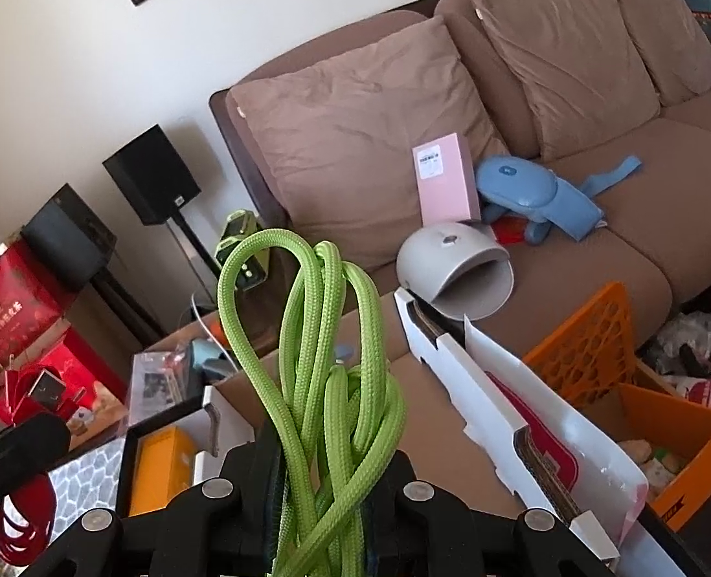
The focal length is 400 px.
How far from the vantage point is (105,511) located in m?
0.061

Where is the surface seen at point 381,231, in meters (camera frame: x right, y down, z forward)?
(0.055, -0.118, 0.816)

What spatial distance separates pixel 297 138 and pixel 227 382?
651mm

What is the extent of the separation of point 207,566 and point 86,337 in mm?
966

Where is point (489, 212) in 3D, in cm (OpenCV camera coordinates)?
(27.4, -15.5, 77.1)

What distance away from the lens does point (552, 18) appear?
0.828 metres

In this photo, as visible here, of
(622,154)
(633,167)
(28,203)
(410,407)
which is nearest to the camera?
(410,407)

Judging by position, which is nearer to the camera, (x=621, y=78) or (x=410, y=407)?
(x=410, y=407)

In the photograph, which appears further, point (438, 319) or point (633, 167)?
point (633, 167)

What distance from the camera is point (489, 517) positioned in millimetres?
75

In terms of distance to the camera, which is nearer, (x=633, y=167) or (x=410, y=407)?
(x=410, y=407)

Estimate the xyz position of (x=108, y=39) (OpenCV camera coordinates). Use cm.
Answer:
(-67.7, -73.3, 81.5)

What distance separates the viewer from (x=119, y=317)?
0.995 metres

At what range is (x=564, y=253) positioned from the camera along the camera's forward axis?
25.71 inches

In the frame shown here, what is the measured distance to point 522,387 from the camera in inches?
7.91

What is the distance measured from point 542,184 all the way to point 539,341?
0.957 ft

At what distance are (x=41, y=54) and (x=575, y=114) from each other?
59.67 inches

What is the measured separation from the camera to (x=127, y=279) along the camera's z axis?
0.987m

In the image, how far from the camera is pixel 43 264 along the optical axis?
75.5cm

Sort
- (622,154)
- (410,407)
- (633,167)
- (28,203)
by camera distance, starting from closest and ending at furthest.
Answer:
(410,407) → (633,167) → (622,154) → (28,203)

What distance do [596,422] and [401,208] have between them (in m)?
0.551

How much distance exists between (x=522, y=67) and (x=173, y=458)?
3.600ft

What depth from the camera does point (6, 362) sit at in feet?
2.335
